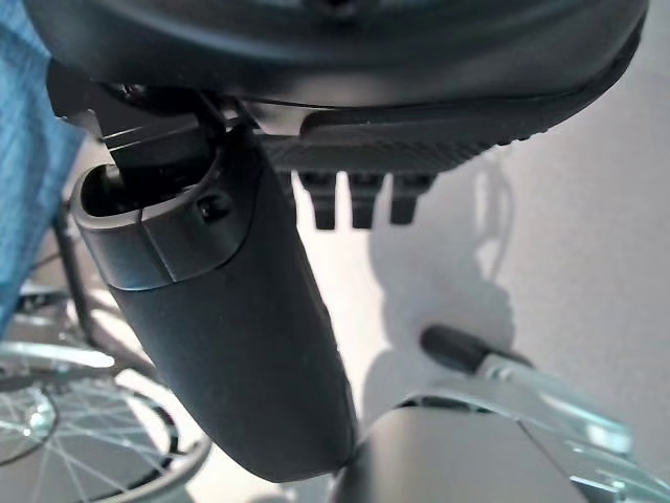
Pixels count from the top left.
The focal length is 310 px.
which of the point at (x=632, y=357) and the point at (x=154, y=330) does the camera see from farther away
It's the point at (x=632, y=357).

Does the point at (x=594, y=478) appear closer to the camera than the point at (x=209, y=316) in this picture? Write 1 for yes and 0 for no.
0

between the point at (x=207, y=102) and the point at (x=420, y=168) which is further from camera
The point at (x=420, y=168), I'd say.

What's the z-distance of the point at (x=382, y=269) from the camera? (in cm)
I'd estimate 59.3 cm.

